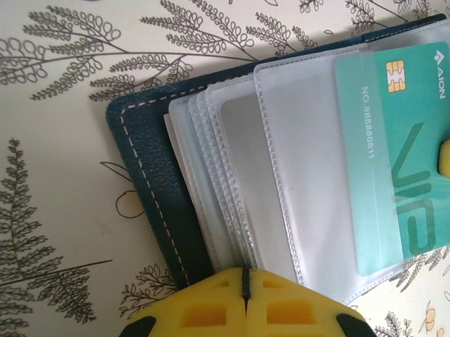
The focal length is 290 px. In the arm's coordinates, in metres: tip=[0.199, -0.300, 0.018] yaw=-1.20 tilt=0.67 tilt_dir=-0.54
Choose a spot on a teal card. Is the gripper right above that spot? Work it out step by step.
Teal card: pixel (404, 148)
Going straight down, the gripper lands at: (235, 277)
Error right in the picture ≈ 0.066 m
Error up in the picture ≈ 0.044 m
Picture right, in the arm's axes = (cos(yaw), sin(yaw)) = (cos(-1.20), sin(-1.20)) = (0.362, -0.932)
Picture up, in the arm's axes = (-sin(yaw), cos(yaw)) = (0.932, 0.362)
Move = error right × picture right + error up × picture up = 0.066 × (0.362, -0.932) + 0.044 × (0.932, 0.362) = (0.065, -0.046) m
Goal = tip + move = (0.199, -0.300) + (0.065, -0.046) = (0.264, -0.346) m
Length of the move = √(0.065² + (-0.046)²) = 0.080 m
Lined up (within 0.02 m)? 0.080 ≥ 0.02, so no
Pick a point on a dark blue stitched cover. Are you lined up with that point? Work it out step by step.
Dark blue stitched cover: pixel (144, 185)
Going straight down, the gripper lands at: (235, 277)
Error right in the picture ≈ -0.030 m
Error up in the picture ≈ 0.034 m
Picture right, in the arm's axes = (cos(yaw), sin(yaw)) = (cos(-1.20), sin(-1.20)) = (0.362, -0.932)
Picture up, in the arm's axes = (-sin(yaw), cos(yaw)) = (0.932, 0.362)
Move = error right × picture right + error up × picture up = -0.030 × (0.362, -0.932) + 0.034 × (0.932, 0.362) = (0.021, 0.040) m
Goal = tip + move = (0.199, -0.300) + (0.021, 0.040) = (0.220, -0.260) m
Length of the move = √(0.021² + 0.040²) = 0.045 m
Lined up (within 0.02 m)? 0.045 ≥ 0.02, so no
